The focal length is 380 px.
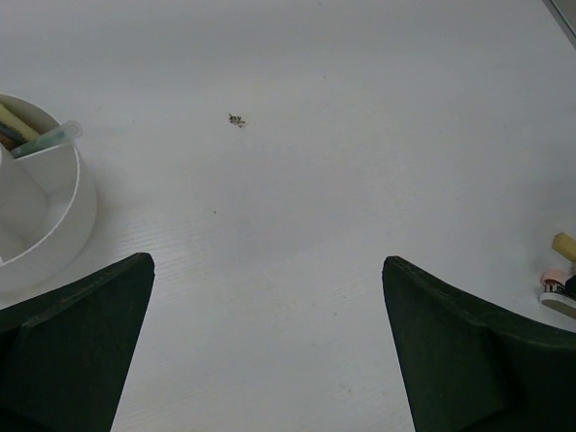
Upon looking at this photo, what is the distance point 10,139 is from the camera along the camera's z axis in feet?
0.993

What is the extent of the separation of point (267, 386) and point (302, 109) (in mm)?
317

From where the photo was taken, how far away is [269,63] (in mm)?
483

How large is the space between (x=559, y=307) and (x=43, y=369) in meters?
0.522

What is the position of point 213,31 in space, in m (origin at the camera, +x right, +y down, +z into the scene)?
(-0.095, -0.235, 0.479)

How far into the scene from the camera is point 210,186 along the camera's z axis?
1.328 ft

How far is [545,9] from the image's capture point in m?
0.671

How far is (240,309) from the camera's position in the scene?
14.47 inches

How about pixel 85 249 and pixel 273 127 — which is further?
pixel 273 127

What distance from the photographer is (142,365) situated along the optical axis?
33.0 centimetres

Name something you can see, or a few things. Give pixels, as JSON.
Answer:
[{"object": "round white tub", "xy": [42, 234]}]

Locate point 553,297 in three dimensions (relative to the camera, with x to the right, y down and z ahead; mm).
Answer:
(304, 94, 436)

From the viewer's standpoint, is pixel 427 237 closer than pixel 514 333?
No

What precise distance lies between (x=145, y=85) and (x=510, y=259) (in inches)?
18.88

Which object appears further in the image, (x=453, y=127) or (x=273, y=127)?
(x=453, y=127)

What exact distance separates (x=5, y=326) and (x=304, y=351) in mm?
321

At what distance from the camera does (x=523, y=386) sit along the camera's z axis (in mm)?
63

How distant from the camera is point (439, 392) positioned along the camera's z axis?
9.7 centimetres
